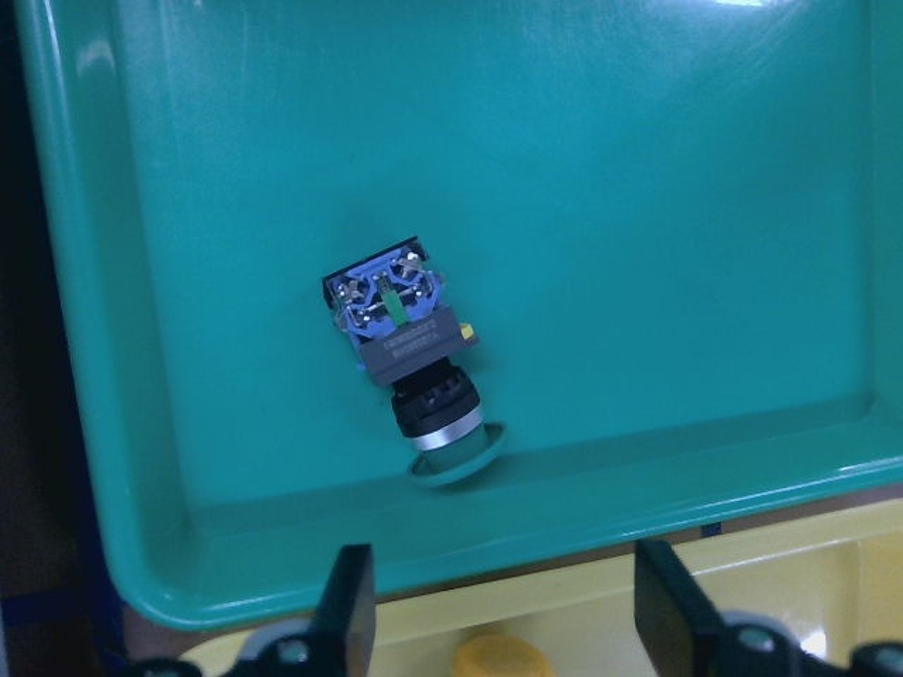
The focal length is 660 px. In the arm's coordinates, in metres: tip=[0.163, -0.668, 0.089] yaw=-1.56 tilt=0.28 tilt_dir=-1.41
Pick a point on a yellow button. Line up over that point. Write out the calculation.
Yellow button: pixel (490, 655)
Where the gripper would land: (421, 478)
Gap right in the picture ~ 0.021 m
Gap up in the picture ~ -0.066 m
Picture right, in the arm's axes = (cos(yaw), sin(yaw)) = (cos(-1.56), sin(-1.56)) = (0.011, -1.000)
Picture up, in the arm's axes = (-sin(yaw), cos(yaw)) = (1.000, 0.011)
Move = gap right * picture right + gap up * picture up = 0.021 * (0.011, -1.000) + (-0.066) * (1.000, 0.011) = (-0.066, -0.022) m
New position = tip + move = (0.163, -0.668) + (-0.066, -0.022) = (0.097, -0.690) m
Length of the move = sqrt((-0.066)**2 + (-0.022)**2) = 0.070 m
Already lined up (within 0.02 m)? 0.070 >= 0.02, so no
